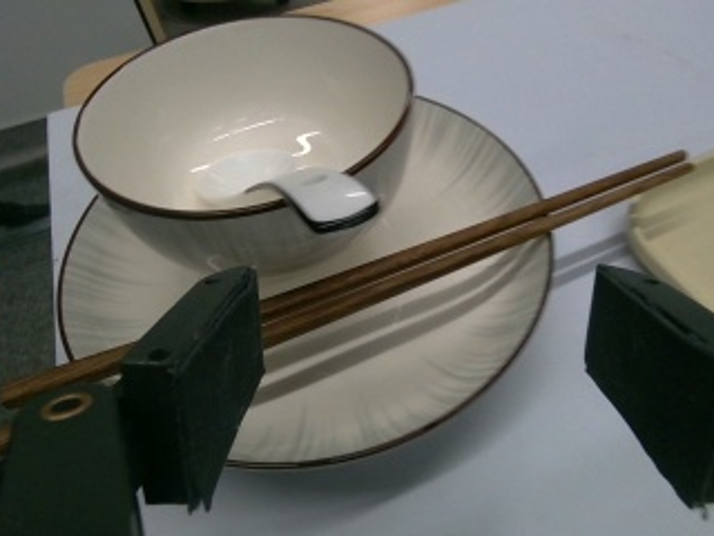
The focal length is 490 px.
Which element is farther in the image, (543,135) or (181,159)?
(543,135)

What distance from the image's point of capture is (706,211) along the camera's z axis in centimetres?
21.0

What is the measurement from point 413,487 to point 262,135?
0.503ft

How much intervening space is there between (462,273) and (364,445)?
8.4 centimetres

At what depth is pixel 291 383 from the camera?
0.567 feet

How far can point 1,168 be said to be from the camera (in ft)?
4.040

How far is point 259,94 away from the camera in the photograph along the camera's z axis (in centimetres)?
20.8

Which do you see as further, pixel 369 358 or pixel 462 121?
pixel 462 121

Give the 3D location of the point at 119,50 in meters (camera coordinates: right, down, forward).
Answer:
(-0.568, -0.521, 1.175)

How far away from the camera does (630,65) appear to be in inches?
11.25

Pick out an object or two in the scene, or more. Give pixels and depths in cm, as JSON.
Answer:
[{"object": "white spoon", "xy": [315, 199], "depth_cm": 11.4}, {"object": "chopsticks", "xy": [483, 233], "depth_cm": 16.8}]

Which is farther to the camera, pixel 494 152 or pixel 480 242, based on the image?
pixel 494 152

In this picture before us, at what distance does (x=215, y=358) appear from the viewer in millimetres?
76

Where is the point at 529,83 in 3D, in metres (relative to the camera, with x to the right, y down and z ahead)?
(0.102, -0.109, 0.282)

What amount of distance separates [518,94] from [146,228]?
0.222 m

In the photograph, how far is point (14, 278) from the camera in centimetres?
111.0

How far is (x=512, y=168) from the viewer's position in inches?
7.85

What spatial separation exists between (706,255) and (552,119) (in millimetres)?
107
